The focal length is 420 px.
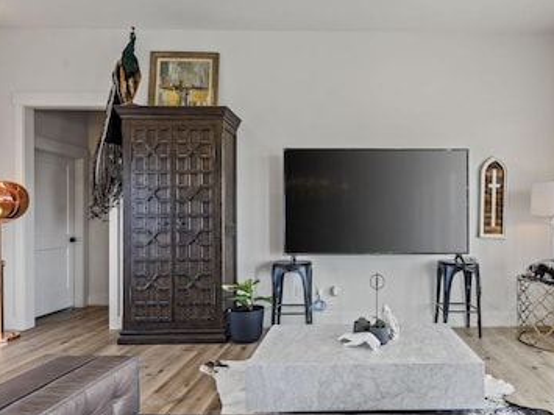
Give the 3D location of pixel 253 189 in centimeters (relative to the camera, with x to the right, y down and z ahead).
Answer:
(-20, -17, 435)

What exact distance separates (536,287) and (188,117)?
364 centimetres

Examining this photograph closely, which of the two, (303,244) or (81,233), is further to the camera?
(81,233)

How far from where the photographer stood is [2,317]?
4.30 meters

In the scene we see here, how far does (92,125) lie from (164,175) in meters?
2.76

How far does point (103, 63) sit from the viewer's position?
180 inches

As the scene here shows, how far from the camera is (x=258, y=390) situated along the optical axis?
2.16 meters

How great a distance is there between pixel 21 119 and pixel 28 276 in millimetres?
1554

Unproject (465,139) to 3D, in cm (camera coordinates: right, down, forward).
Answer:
(191, -68, 405)

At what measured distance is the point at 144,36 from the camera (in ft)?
14.8

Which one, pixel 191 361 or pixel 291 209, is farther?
pixel 291 209

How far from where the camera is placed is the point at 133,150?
13.0 ft

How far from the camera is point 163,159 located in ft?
12.9

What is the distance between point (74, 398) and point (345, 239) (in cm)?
289

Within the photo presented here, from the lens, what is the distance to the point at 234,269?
4.30m

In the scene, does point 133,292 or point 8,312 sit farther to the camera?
point 8,312

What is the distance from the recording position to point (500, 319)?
3.89 metres

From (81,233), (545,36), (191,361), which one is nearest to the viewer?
(191,361)

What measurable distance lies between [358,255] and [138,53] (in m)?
2.93

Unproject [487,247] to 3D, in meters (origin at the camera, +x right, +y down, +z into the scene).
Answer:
(2.12, 0.40, 3.96)

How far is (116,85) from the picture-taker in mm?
4199

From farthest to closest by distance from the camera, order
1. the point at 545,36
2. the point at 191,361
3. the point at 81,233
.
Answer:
1. the point at 81,233
2. the point at 545,36
3. the point at 191,361

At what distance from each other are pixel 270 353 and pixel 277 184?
2225 mm
